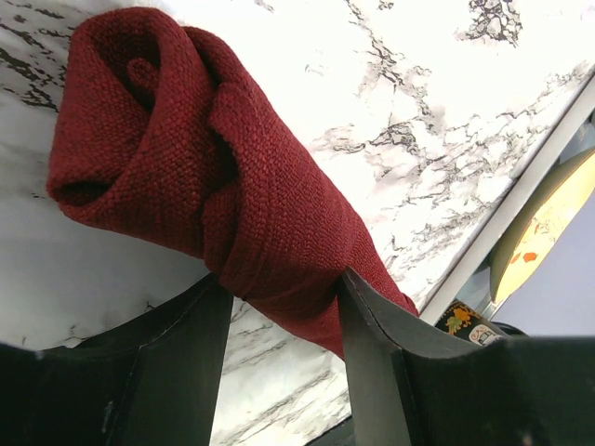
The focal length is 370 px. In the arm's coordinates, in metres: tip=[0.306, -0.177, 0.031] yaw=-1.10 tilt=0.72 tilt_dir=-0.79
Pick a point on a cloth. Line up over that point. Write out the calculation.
Cloth: at (174, 155)
Where the gripper would land: (284, 273)
Offset right in the picture ≈ -0.038 m
Offset up in the picture ≈ 0.072 m
Picture right, in the arm's axes = (cos(yaw), sin(yaw)) = (cos(-1.10), sin(-1.10)) = (0.454, -0.891)
Picture up, in the arm's axes = (-sin(yaw), cos(yaw)) = (0.891, 0.454)
Move = offset right * picture right + offset up * picture up = -0.038 * (0.454, -0.891) + 0.072 * (0.891, 0.454) = (0.047, 0.067) m
Goal = tip + move = (0.306, -0.177) + (0.047, 0.067) = (0.353, -0.110) m
Length of the move = sqrt(0.047^2 + 0.067^2) = 0.082 m
Lined up before moving (within 0.02 m)? 0.082 >= 0.02, so no
